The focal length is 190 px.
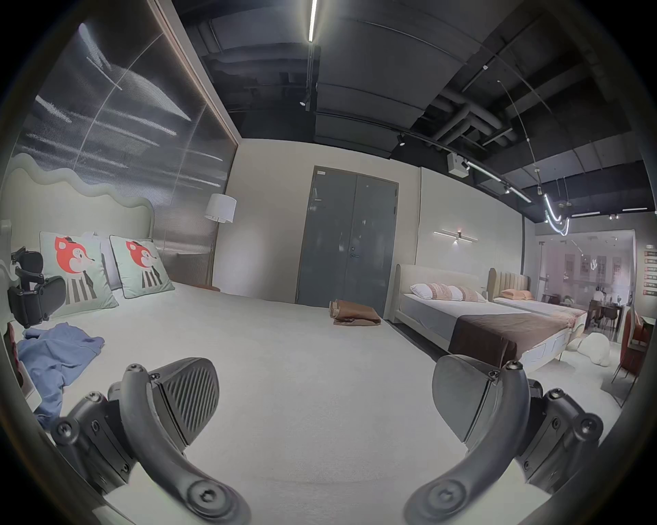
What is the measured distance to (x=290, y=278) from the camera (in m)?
2.887

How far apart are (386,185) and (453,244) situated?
5.510 feet

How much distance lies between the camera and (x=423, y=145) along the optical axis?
3.074 m

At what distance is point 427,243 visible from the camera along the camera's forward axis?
309.9 cm

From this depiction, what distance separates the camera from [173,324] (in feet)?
1.936

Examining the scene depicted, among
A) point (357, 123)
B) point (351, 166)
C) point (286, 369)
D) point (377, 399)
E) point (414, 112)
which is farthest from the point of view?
point (351, 166)

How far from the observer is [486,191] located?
127.78 inches

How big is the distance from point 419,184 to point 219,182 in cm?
334.6

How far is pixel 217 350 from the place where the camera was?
1.693 feet

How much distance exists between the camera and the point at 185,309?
776mm

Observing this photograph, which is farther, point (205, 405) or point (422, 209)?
point (422, 209)

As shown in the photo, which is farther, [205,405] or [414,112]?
[414,112]

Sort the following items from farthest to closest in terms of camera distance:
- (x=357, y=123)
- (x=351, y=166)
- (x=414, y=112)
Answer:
1. (x=351, y=166)
2. (x=357, y=123)
3. (x=414, y=112)

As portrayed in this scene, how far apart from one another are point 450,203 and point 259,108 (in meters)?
4.051

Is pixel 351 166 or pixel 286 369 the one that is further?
pixel 351 166

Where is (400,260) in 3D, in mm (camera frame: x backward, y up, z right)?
(-3070, 43, 1184)

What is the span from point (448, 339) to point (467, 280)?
6.717ft

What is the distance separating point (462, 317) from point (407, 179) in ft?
8.254

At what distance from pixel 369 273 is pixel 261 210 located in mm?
1961

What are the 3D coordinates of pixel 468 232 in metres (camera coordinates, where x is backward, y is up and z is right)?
(-3.182, 0.620, 2.769)

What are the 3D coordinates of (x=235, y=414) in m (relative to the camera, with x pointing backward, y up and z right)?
(-0.285, -0.303, -0.188)

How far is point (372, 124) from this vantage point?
2207mm

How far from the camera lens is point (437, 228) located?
3110 mm
